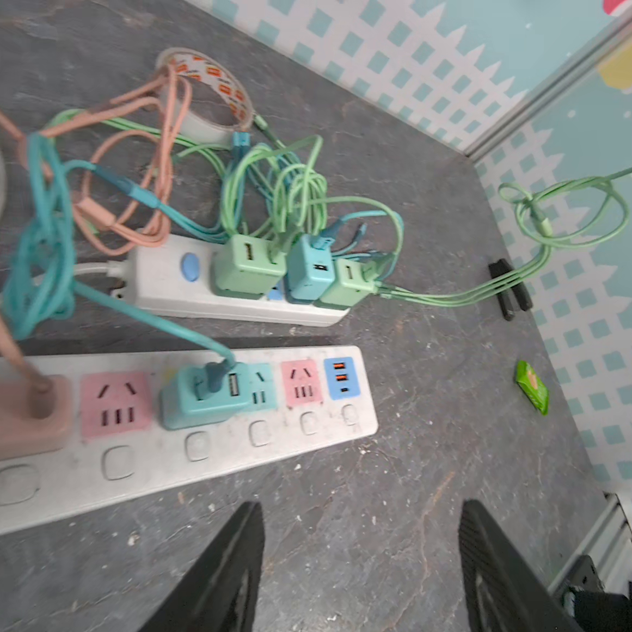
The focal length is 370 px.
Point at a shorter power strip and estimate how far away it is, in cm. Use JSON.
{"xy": [163, 283], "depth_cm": 25.0}
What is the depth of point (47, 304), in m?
0.132
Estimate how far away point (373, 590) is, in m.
0.296
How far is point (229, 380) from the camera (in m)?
0.207
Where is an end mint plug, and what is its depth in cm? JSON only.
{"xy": [348, 283], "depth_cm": 30.4}
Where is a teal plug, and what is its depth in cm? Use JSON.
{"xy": [203, 395], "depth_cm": 18.7}
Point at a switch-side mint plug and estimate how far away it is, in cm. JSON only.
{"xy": [244, 264], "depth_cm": 24.4}
